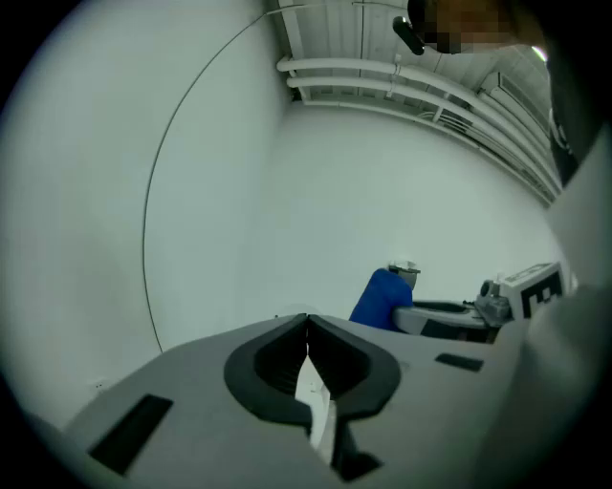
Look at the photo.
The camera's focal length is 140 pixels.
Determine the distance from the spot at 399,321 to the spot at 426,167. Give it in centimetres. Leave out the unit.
136.6
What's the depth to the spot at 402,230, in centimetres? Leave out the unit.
87.8
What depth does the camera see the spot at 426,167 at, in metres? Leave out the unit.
0.903
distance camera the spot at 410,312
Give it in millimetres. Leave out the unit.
125
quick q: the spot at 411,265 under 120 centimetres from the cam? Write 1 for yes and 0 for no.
1
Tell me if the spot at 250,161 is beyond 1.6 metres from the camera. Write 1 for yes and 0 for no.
0
